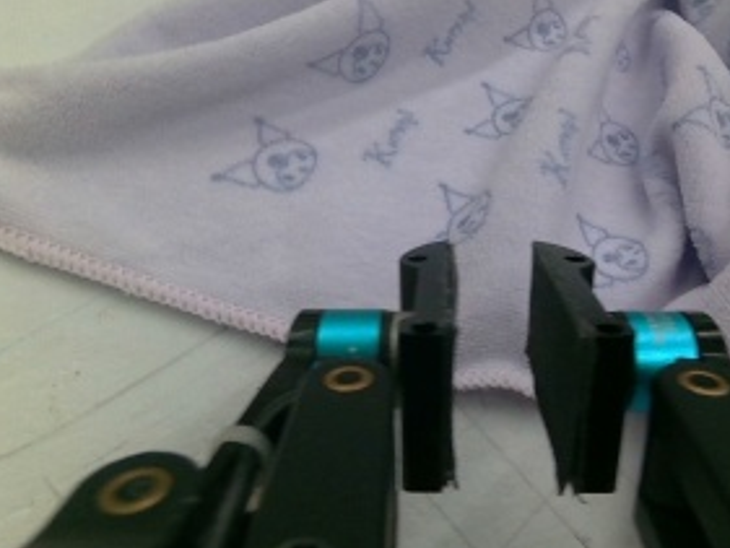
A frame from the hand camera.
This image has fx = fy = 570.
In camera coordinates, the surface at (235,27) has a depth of 18.4cm.
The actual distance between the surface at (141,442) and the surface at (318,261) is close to 5.7cm.
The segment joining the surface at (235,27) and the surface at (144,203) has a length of 6.8cm.
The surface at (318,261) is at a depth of 14.9cm.
